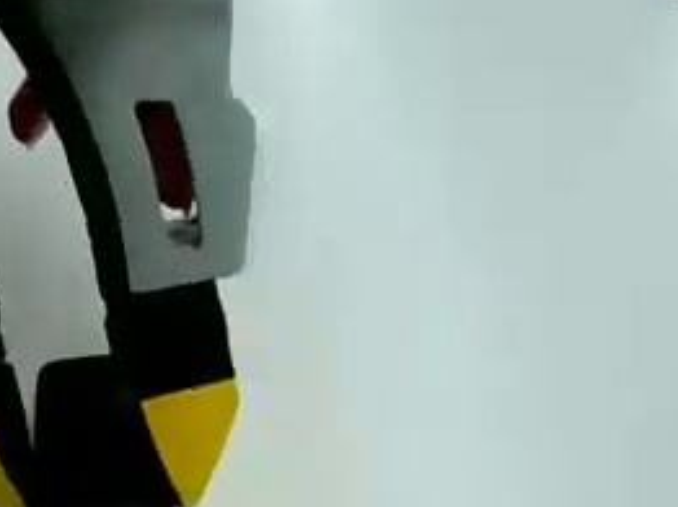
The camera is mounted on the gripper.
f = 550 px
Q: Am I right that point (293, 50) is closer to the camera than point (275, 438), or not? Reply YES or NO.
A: NO.
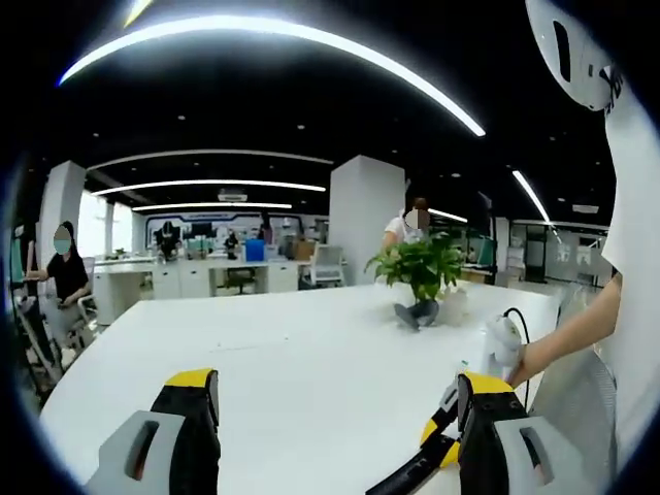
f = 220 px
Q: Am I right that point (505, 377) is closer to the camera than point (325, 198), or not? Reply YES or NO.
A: YES.
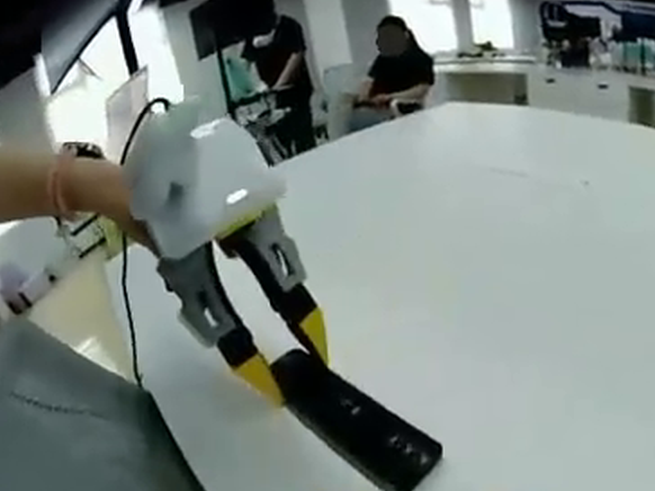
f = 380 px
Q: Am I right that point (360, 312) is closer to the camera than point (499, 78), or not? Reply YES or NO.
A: YES.
